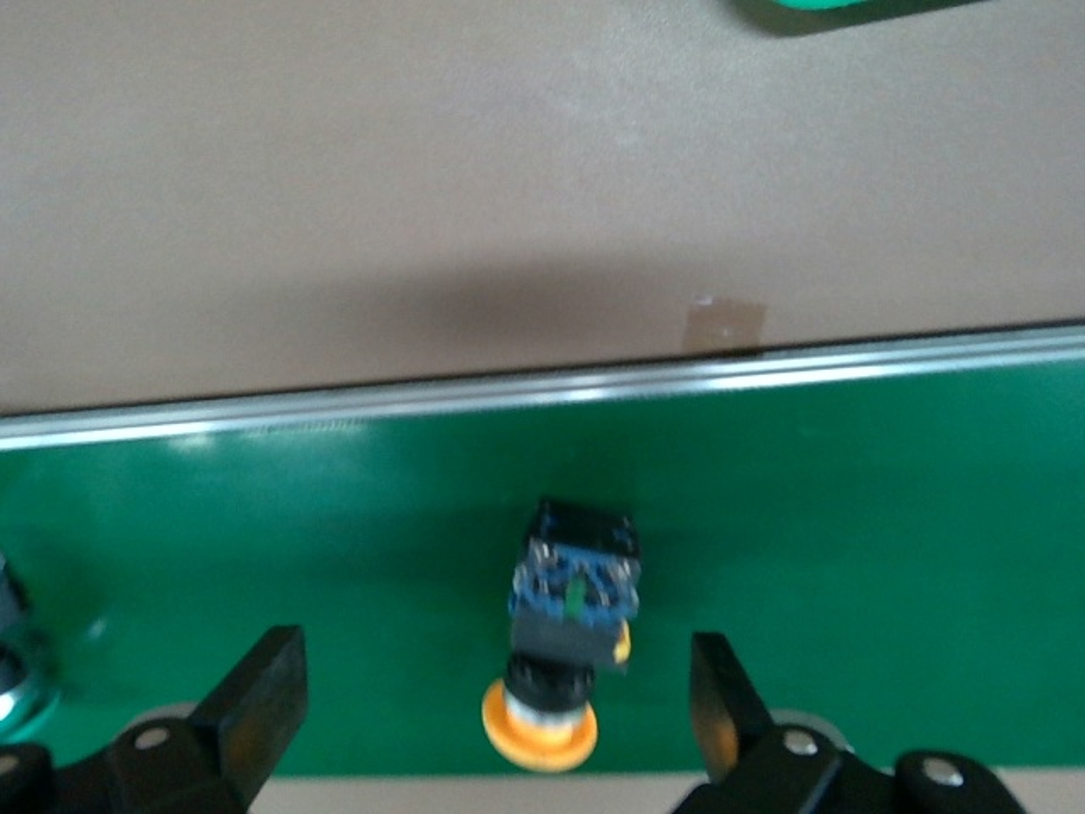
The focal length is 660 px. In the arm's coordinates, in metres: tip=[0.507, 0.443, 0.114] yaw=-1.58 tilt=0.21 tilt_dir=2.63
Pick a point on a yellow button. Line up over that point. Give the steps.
Yellow button: pixel (567, 630)
Going straight down, the gripper lands at: (518, 587)
Gap right in the picture ≈ 0.014 m
Gap up in the picture ≈ -0.010 m
Picture right, in the arm's axes = (cos(yaw), sin(yaw)) = (cos(-1.58), sin(-1.58)) = (-0.009, -1.000)
Picture up, in the arm's axes = (-sin(yaw), cos(yaw)) = (1.000, -0.009)
Move = gap right × picture right + gap up × picture up = 0.014 × (-0.009, -1.000) + (-0.010) × (1.000, -0.009) = (-0.010, -0.014) m
Target = tip + move = (0.507, 0.443) + (-0.010, -0.014) = (0.497, 0.429) m
Distance to move = √((-0.010)² + (-0.014)²) = 0.017 m
Already lined up (within 0.02 m)? 0.017 < 0.02, so yes
